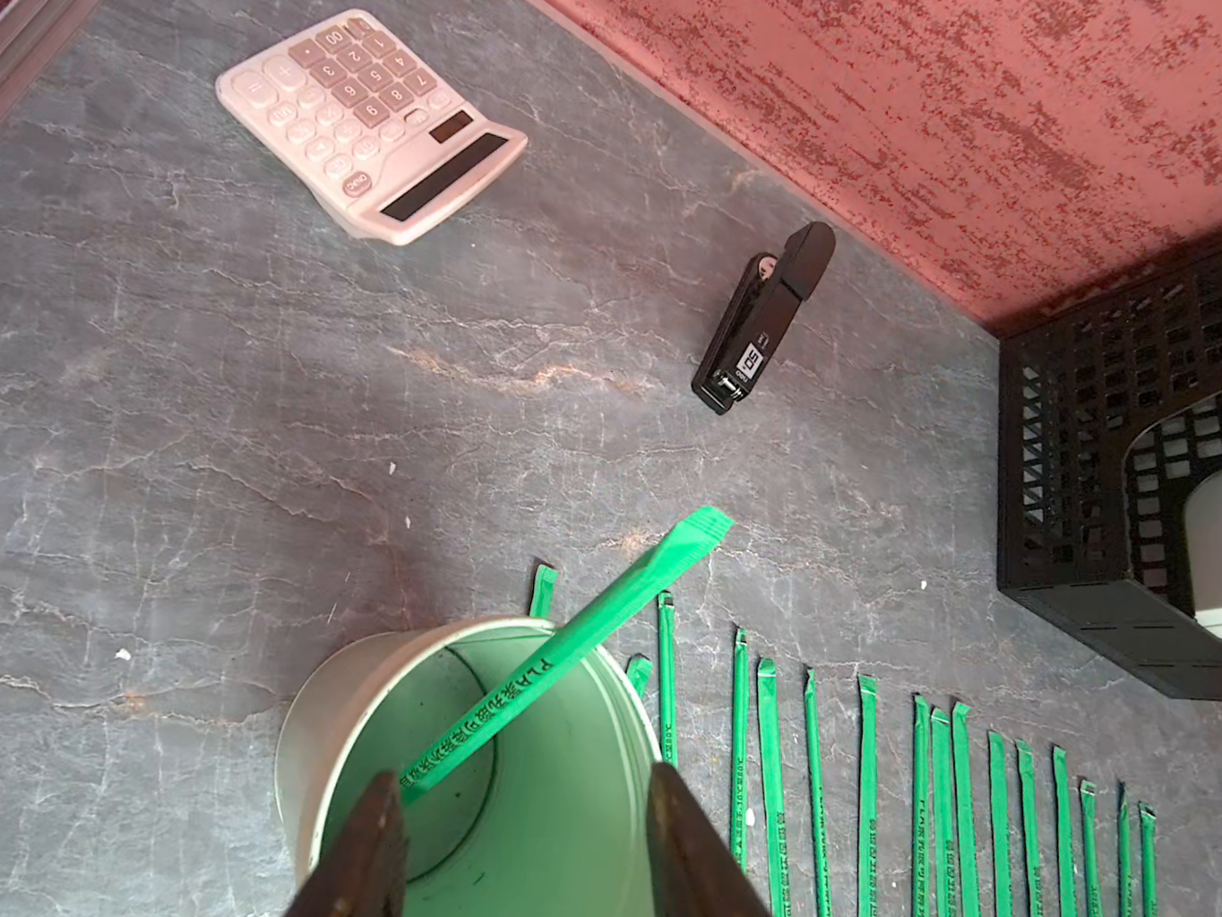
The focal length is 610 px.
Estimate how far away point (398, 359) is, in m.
0.348
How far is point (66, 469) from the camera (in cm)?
27.1
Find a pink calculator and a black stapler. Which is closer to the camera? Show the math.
Pink calculator: pixel (366, 124), depth: about 35.2 cm
Black stapler: pixel (763, 322), depth: about 41.7 cm
Comparison: 35.2 < 41.7
Closer to the camera: pink calculator
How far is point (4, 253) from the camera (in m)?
0.282
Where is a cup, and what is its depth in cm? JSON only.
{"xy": [544, 878], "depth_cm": 22.1}
